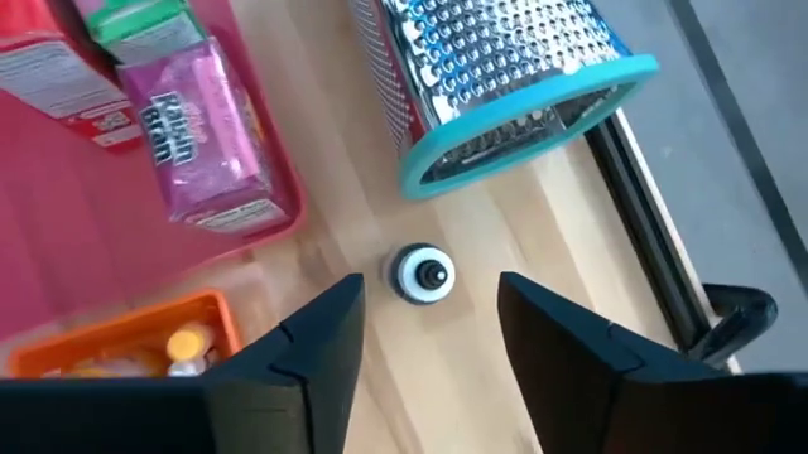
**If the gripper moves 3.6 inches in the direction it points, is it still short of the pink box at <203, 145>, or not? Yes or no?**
no

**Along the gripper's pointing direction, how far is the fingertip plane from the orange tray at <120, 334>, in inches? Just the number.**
4.0

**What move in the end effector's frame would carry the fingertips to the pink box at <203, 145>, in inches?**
left 3.6 / up 1.1 / forward 2.8

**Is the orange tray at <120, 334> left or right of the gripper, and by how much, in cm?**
left 17.3

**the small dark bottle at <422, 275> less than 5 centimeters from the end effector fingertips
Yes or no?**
no

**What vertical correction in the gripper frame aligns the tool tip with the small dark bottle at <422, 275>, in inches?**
down 1.5

